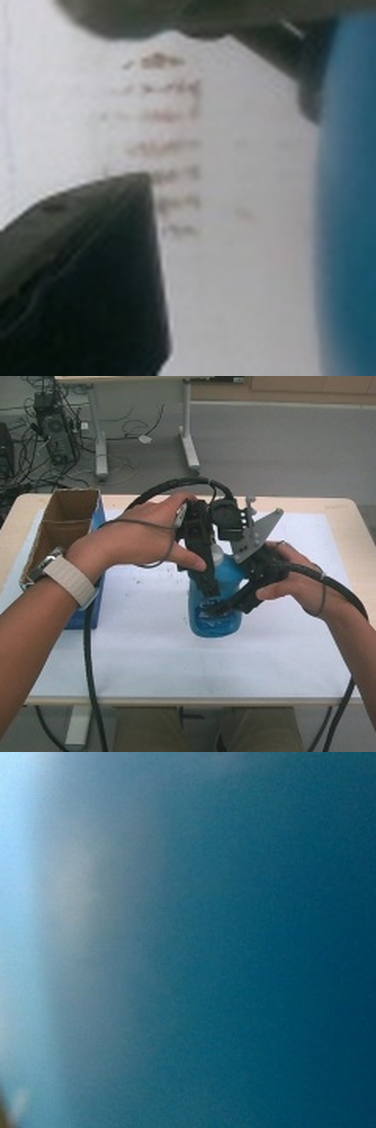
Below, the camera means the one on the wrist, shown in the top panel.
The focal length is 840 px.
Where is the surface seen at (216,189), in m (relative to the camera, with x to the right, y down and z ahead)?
(0.012, 0.001, 0.336)

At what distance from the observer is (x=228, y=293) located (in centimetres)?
33.9

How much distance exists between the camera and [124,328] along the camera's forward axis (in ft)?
0.32

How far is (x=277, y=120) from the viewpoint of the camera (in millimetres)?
325

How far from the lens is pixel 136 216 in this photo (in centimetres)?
10.2

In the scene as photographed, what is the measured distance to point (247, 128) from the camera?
0.33m

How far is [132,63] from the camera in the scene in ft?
1.12

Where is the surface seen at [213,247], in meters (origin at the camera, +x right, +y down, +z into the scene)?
(0.011, 0.023, 0.339)

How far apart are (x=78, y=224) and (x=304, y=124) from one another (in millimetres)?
236

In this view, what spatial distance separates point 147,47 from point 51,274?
0.858 feet

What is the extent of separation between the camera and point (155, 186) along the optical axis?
13.52 inches

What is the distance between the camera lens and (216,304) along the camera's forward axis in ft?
1.12

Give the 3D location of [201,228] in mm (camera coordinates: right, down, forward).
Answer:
(6, 16, 339)

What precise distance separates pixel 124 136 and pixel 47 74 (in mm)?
38

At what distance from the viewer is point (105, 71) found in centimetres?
34.5
